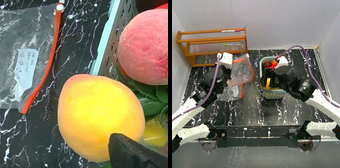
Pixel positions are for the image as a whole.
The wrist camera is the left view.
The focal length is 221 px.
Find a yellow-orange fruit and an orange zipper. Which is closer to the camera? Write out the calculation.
Yellow-orange fruit: pixel (101, 116), depth ≈ 18.1 cm
Orange zipper: pixel (49, 64), depth ≈ 46.2 cm
Depths: 18.1 < 46.2
Answer: yellow-orange fruit
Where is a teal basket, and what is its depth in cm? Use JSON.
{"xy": [112, 32], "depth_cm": 26.8}
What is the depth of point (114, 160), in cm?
13.5
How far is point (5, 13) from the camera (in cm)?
53.5
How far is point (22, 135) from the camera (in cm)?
47.5
